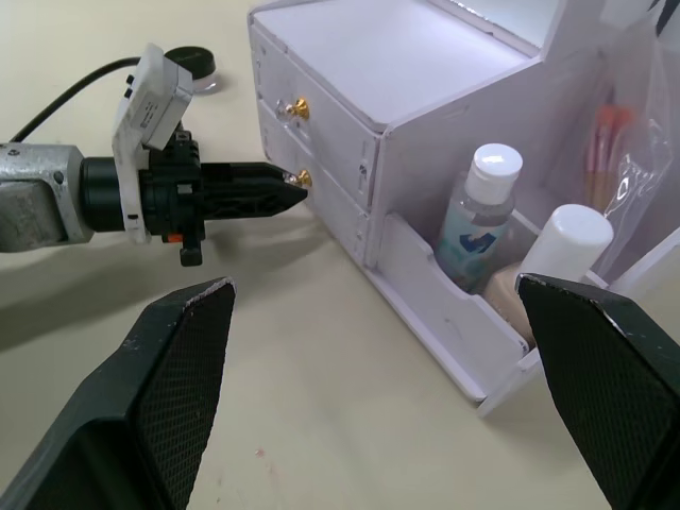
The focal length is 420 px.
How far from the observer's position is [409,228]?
23.6 cm

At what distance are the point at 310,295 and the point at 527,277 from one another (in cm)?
19.3

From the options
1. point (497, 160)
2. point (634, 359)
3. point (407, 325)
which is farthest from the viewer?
point (407, 325)

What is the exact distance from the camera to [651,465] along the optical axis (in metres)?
0.061

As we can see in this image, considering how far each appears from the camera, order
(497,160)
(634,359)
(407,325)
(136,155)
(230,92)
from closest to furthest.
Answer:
(634,359) < (497,160) < (136,155) < (407,325) < (230,92)

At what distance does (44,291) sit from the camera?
270mm

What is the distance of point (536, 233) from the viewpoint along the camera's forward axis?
211 millimetres

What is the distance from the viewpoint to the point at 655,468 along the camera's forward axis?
6.1 cm

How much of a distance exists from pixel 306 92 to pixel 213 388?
0.686 feet

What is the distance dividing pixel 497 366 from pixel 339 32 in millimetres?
225

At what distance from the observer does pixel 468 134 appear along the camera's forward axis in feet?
0.777

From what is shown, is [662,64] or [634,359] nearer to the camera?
[634,359]

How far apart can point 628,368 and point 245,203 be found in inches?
9.32

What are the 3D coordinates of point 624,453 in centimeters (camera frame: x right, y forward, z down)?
(4.6, 6.6, 3.3)

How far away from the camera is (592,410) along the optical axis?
7.4 centimetres

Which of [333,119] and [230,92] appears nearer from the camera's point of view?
[333,119]

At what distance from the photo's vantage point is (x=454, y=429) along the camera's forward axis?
229 millimetres

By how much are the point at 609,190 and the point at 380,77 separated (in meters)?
0.153

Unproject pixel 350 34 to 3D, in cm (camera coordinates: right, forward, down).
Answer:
(0.6, 27.0, -14.1)

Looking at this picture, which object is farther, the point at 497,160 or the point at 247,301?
the point at 247,301

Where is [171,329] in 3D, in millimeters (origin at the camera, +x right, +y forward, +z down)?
(-28, 69, 13)

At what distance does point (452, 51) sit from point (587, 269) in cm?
16.2

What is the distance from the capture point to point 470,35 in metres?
0.276
